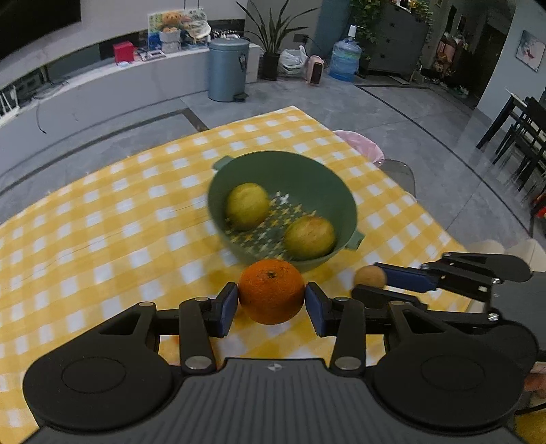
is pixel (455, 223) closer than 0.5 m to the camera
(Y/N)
N
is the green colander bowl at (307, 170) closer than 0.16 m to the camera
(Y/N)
N
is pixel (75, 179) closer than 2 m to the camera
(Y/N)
Y
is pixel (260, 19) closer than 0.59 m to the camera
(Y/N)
N
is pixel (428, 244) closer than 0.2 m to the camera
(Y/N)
N
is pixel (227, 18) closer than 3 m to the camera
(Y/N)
Y
